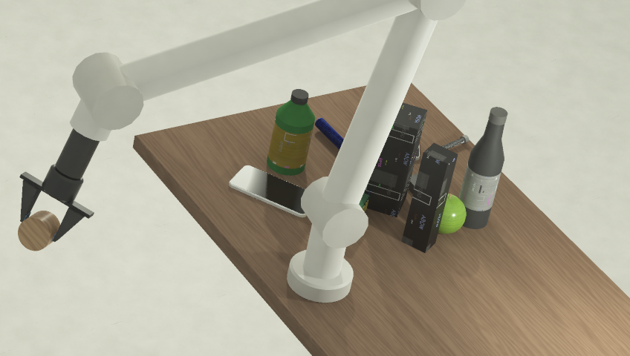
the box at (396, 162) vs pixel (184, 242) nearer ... the box at (396, 162)
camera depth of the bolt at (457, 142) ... 4.62 m
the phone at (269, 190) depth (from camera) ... 4.41 m
